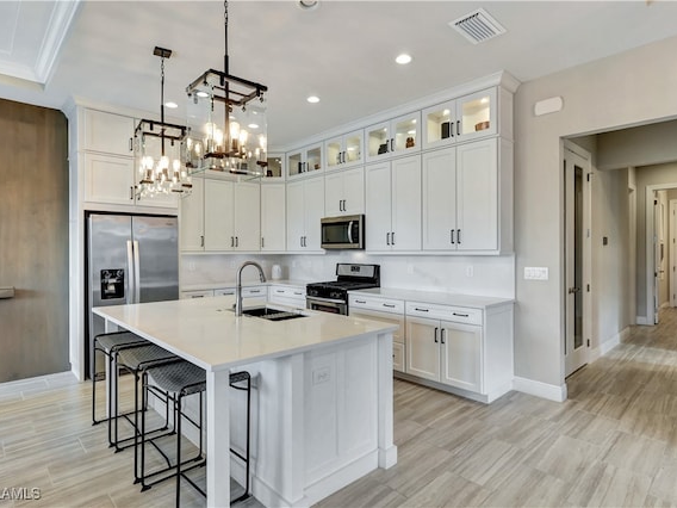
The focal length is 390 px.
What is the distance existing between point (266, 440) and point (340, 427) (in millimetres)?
432

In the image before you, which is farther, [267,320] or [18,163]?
[18,163]

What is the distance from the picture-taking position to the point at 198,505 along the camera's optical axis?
2150 millimetres

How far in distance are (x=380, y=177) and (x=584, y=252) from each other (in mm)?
2425

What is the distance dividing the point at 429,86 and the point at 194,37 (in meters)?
2.15

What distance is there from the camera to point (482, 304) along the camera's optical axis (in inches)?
137

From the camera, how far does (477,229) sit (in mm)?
3748

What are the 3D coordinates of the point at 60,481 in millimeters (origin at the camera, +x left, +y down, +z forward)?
(1703, 1390, 2395)

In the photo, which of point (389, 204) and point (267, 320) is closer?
point (267, 320)

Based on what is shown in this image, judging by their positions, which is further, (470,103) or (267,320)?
(470,103)

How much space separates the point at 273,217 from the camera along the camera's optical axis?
6038 mm

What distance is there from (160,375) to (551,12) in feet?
11.1

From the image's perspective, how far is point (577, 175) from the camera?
4211 mm

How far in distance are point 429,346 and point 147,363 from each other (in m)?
2.50

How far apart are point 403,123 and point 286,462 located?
3.62 metres

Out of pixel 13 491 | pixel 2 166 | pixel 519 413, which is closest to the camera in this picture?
pixel 13 491

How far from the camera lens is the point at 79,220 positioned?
4133mm

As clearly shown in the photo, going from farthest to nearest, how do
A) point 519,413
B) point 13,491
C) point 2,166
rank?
point 2,166, point 519,413, point 13,491

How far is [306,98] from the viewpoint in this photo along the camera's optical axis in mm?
4107

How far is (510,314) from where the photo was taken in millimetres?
3823

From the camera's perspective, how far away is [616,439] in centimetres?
284

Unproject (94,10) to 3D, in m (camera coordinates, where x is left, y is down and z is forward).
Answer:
(1.59, -1.59, 2.55)

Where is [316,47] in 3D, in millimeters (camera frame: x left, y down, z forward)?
(171, -1605, 3036)
